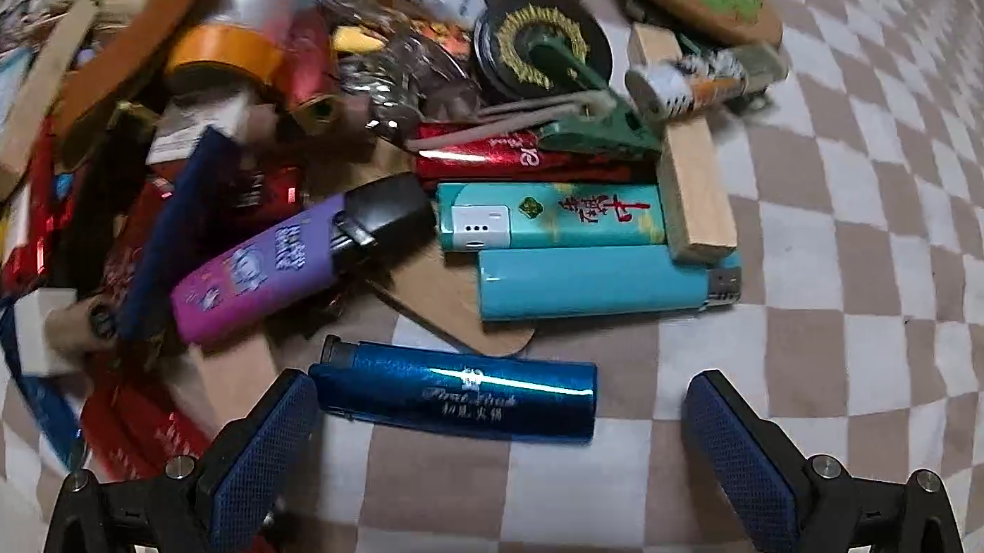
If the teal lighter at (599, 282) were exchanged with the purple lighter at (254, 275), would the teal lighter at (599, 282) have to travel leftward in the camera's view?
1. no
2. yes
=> 2. yes
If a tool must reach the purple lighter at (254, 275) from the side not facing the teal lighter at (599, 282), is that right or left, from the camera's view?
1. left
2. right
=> 1. left
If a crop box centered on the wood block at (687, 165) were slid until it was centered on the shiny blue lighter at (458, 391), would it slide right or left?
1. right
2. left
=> 2. left
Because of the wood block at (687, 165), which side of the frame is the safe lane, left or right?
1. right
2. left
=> 2. left
